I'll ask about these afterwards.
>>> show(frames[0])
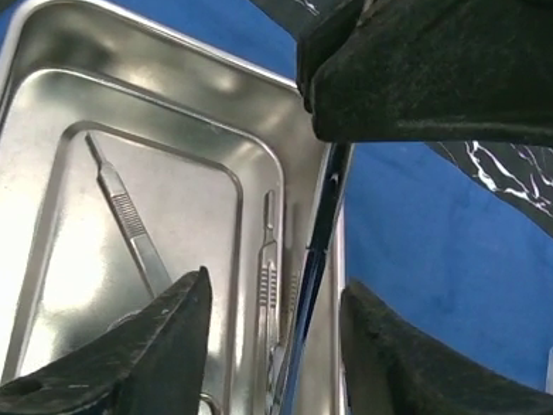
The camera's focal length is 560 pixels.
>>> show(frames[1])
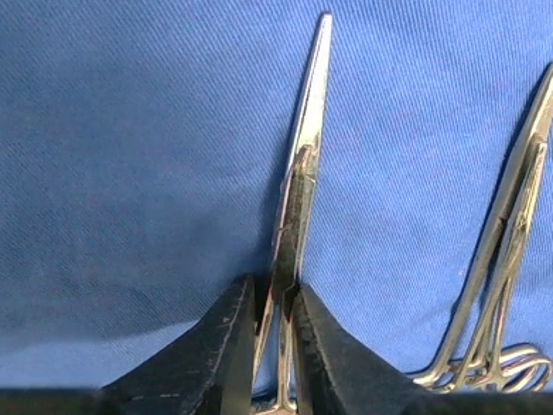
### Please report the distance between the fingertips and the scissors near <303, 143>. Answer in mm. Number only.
48

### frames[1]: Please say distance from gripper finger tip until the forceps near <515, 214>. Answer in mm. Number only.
67

